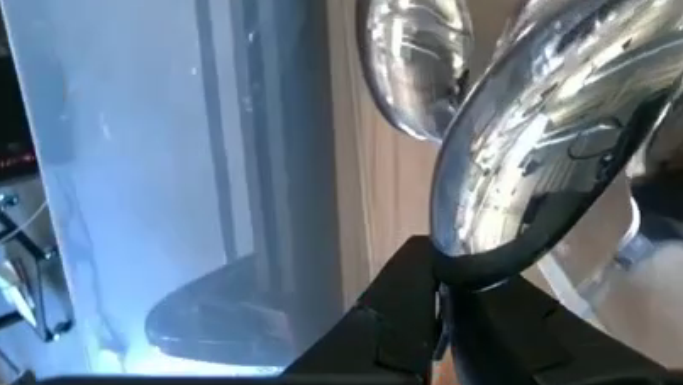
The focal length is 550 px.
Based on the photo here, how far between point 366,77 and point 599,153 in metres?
0.065

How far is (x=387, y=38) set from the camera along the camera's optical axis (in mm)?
123

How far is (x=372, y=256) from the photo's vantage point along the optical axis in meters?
0.168

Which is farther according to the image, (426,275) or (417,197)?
(417,197)

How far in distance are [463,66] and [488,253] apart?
48mm

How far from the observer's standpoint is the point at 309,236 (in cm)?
17.7

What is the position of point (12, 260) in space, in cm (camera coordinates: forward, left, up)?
(301.0, 169.3, -34.7)

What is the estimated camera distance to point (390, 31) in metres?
0.122

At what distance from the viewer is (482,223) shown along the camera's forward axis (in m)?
0.085

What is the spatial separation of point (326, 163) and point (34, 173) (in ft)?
8.733

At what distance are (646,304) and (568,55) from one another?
68 mm

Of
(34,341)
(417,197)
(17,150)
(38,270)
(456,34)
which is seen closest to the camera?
(456,34)

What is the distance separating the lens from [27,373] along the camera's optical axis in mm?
3643

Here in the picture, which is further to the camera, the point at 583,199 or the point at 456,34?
the point at 456,34

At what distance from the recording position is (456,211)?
0.286 ft

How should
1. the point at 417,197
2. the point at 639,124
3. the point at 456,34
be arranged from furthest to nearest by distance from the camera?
the point at 417,197
the point at 456,34
the point at 639,124

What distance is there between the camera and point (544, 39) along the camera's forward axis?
7.7cm

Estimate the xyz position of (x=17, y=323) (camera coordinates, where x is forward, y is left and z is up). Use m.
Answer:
(3.443, 1.899, -0.766)

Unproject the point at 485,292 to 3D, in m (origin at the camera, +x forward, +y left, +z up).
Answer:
(0.078, -0.021, -0.014)

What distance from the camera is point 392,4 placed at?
4.74 inches

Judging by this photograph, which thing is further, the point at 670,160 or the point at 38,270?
the point at 38,270

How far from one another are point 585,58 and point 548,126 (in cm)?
1.1

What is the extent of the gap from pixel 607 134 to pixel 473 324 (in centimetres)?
3.4
